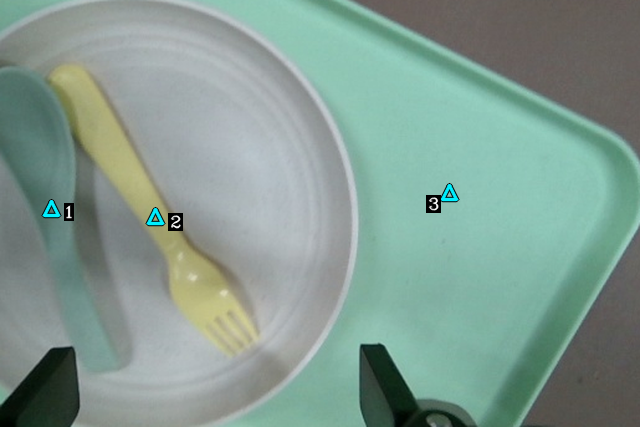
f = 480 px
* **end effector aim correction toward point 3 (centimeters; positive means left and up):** (-10.6, 4.7)
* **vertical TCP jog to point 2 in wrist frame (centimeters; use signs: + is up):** 3.7
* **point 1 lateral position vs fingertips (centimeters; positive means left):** 7.9
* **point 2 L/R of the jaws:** left
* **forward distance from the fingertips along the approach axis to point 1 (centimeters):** 5.9
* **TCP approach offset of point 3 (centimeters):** 7.0
